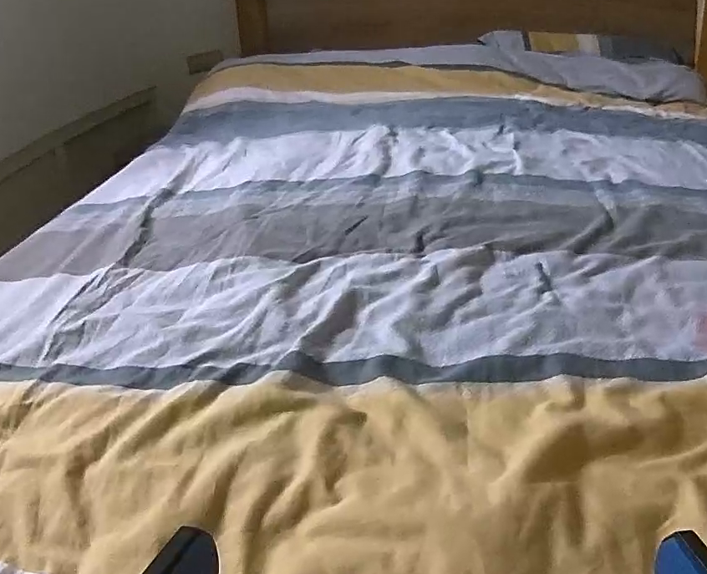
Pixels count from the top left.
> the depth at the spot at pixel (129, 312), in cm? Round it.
50 centimeters.
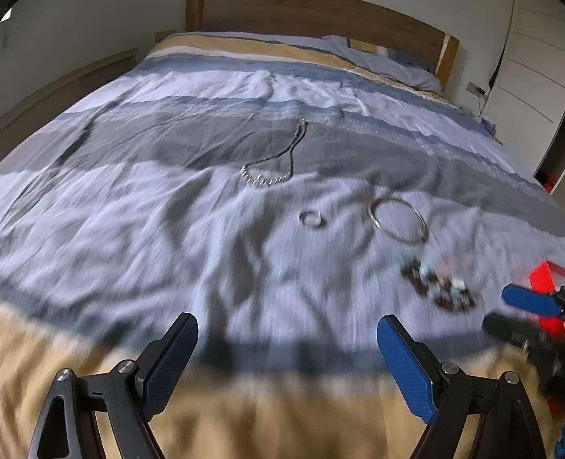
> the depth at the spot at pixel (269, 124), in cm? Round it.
35 centimeters.
